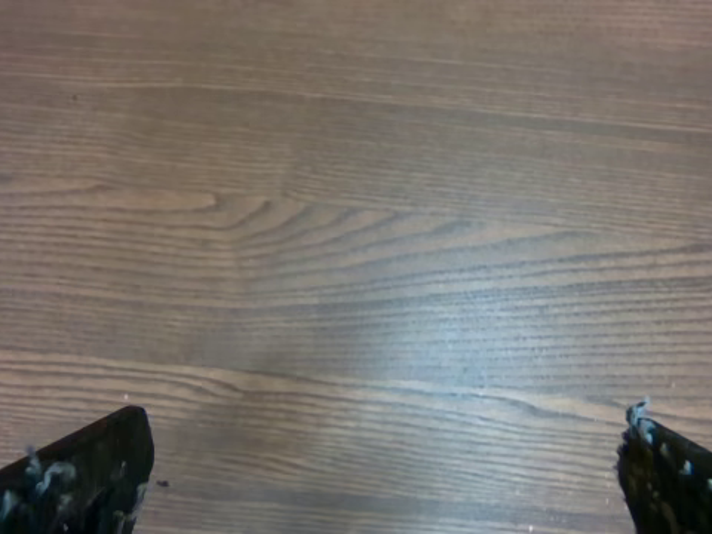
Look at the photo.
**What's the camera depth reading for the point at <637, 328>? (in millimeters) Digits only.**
328

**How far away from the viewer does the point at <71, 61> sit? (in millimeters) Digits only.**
394

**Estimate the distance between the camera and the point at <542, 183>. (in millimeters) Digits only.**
359

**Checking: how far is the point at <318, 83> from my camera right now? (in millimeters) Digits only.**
385

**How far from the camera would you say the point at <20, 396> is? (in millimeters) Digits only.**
328

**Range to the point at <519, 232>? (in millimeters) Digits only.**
349

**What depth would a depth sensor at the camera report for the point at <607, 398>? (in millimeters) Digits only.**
316

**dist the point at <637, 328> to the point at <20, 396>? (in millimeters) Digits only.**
420

